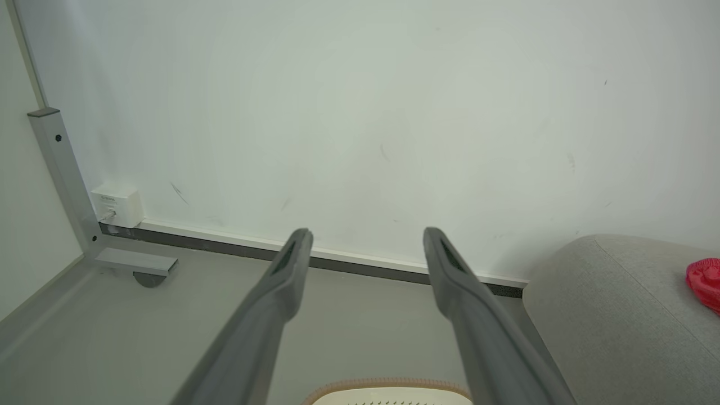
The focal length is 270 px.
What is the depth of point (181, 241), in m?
0.74
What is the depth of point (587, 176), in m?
0.63
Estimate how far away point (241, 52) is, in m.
0.51
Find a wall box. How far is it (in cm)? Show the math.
Position in the image: (117, 205)
Opposite edges: (116, 225), (118, 184)
Apparent span = sqrt((118 - 116)**2 + (225 - 184)**2) = 41 px
Actual span ~ 10.3 cm
Depth = focal length * actual span / apparent span = 270 * 10.3 / 41 = 67.8 cm
